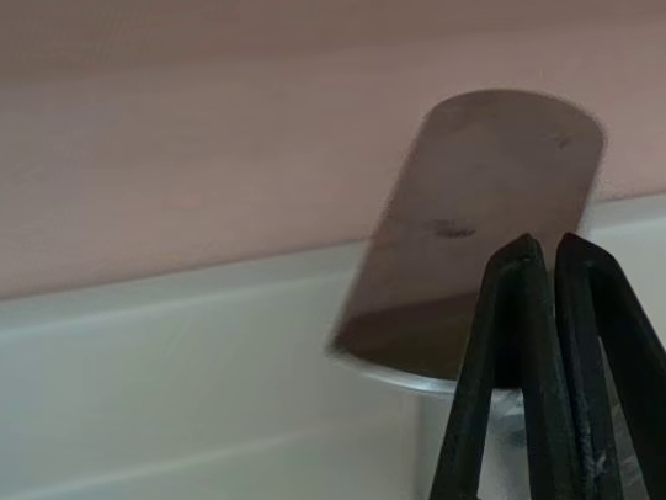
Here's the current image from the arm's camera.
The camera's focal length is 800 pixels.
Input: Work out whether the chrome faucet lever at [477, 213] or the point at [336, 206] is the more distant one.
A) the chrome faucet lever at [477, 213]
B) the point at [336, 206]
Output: B
